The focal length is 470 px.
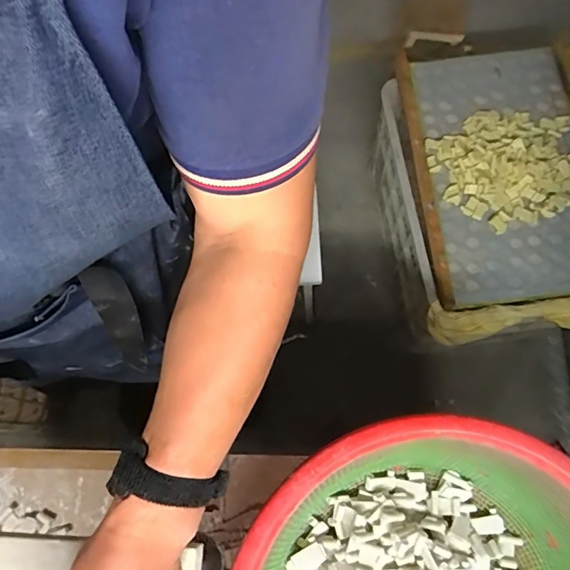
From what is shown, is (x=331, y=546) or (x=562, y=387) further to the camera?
(x=562, y=387)

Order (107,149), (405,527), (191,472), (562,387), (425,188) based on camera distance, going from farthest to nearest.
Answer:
(562,387), (425,188), (405,527), (191,472), (107,149)

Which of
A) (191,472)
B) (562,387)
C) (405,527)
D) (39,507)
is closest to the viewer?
(191,472)

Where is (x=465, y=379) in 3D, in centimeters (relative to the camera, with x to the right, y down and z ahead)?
(47.6, 25.1, 121.5)

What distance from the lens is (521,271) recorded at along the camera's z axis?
98.3 cm

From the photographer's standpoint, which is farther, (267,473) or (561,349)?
(561,349)

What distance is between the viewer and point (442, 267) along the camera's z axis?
0.956 metres

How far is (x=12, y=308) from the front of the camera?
283 millimetres

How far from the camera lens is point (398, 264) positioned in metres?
1.225

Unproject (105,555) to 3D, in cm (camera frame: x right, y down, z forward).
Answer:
(-11.2, 17.0, 28.8)

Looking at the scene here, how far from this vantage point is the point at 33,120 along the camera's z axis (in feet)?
0.625

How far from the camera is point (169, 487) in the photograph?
0.983 feet

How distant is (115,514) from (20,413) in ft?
3.019

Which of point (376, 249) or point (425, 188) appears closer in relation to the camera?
point (425, 188)

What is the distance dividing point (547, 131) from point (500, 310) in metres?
0.452

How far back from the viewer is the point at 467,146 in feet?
3.502

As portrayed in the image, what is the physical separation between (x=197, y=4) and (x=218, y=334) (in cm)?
17.8

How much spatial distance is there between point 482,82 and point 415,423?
1.028 m

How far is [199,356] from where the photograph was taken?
308 mm

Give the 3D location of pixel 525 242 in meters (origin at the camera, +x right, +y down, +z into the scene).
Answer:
(0.513, -0.088, 0.997)

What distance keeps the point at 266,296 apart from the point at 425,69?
1125 millimetres

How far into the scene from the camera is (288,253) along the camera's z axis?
0.304 metres

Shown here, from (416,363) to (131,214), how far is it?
113.4 cm
